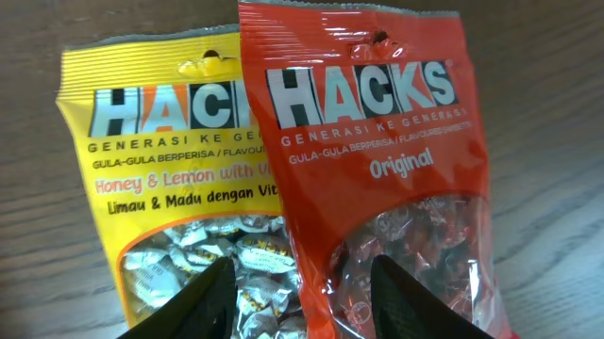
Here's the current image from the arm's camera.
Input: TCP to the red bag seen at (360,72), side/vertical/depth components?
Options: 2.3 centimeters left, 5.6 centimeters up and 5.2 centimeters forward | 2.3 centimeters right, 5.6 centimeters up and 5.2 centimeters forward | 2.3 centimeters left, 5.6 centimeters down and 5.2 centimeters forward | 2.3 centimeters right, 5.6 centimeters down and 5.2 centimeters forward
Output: 2.3 centimeters right, 5.6 centimeters up and 5.2 centimeters forward
